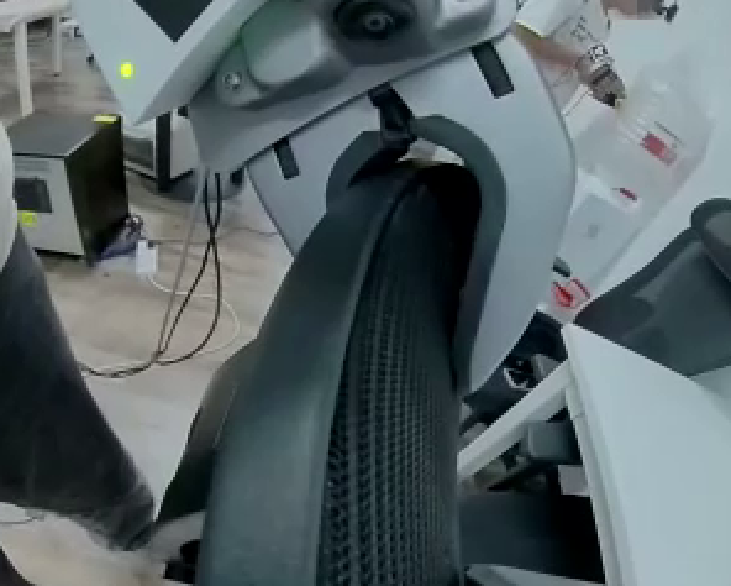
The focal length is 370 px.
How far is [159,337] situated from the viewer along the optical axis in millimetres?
1421

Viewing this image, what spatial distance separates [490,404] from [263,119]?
3.471 ft

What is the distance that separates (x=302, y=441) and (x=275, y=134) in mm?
113

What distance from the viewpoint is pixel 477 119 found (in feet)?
0.38

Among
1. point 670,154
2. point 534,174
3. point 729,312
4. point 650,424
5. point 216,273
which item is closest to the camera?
point 534,174

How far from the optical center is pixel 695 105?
1.18 meters

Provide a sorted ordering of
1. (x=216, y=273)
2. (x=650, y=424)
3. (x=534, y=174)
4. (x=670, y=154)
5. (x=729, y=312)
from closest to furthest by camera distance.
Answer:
1. (x=534, y=174)
2. (x=650, y=424)
3. (x=729, y=312)
4. (x=670, y=154)
5. (x=216, y=273)

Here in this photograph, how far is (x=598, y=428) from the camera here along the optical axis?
538mm

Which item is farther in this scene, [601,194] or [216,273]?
[216,273]

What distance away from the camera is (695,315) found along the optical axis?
906 mm

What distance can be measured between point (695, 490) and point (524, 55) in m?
0.83

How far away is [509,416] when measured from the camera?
2.759ft

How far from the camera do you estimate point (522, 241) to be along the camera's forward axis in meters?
0.13

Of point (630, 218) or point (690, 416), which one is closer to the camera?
point (690, 416)

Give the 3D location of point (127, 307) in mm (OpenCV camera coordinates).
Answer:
(-1006, 27, 1469)

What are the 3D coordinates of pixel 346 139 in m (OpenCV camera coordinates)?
(-0.007, -0.055, 0.135)

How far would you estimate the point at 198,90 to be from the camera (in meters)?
0.13

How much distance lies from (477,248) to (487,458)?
958mm

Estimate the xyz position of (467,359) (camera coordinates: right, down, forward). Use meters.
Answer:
(0.041, 0.026, 0.145)

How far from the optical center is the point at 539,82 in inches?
4.25

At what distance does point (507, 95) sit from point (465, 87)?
13 mm

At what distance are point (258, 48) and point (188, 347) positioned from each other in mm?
1521

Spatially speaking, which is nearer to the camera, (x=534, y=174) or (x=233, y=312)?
(x=534, y=174)
